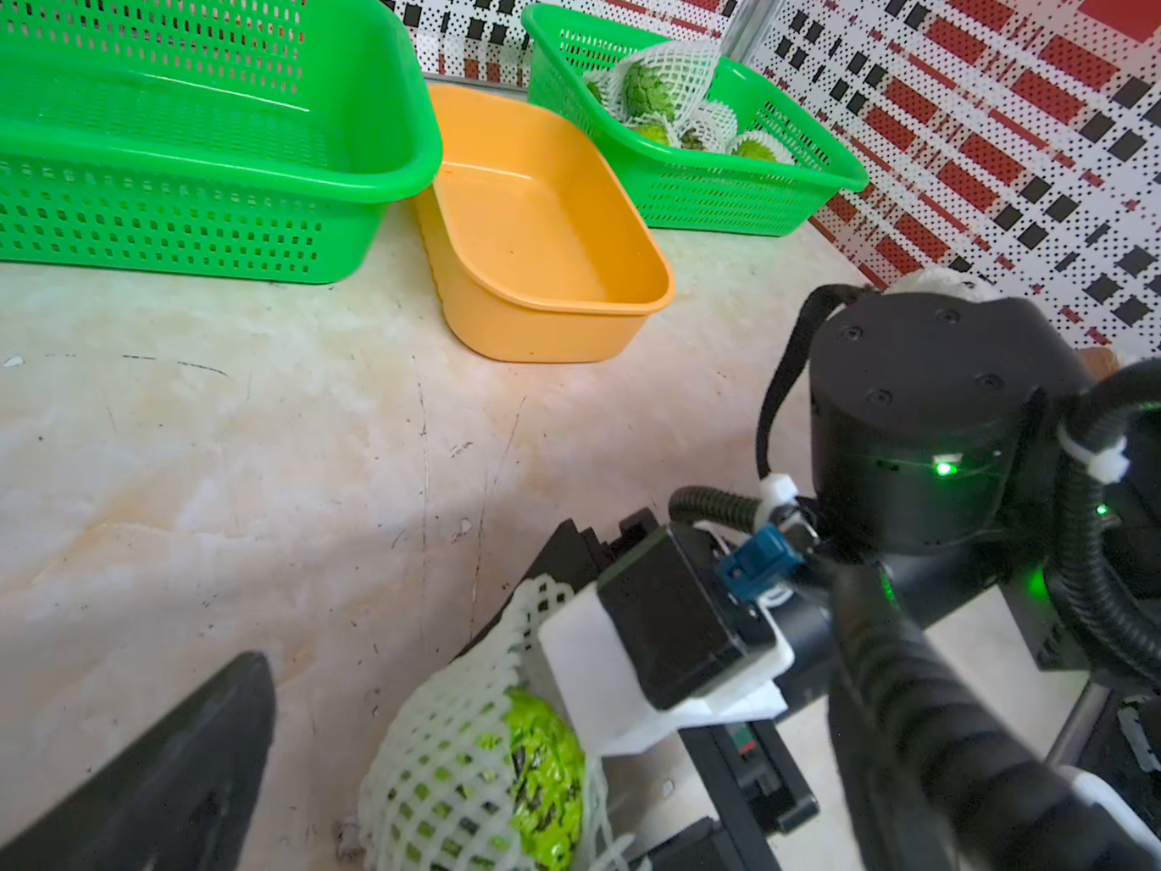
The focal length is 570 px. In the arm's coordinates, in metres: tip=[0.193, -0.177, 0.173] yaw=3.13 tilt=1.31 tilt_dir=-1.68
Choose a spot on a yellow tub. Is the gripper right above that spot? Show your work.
Yellow tub: at (554, 279)
Where the gripper would land: (416, 827)
Gap right in the image ≈ 0.062 m
Gap up in the image ≈ 0.341 m
Image right, in the arm's axes = (cos(yaw), sin(yaw)) = (cos(3.13), sin(3.13)) = (-1.000, 0.012)
Image up, in the arm's axes = (-sin(yaw), cos(yaw)) = (-0.012, -1.000)
Move = gap right · image right + gap up · image up = 0.062 · (-1.000, 0.012) + 0.341 · (-0.012, -1.000) = (-0.066, -0.340) m
Goal = tip + move = (0.193, -0.177) + (-0.066, -0.340) = (0.127, -0.517) m
Length of the move = √((-0.066)² + (-0.340)²) = 0.346 m
Lined up (within 0.02 m)? 0.346 ≥ 0.02, so no
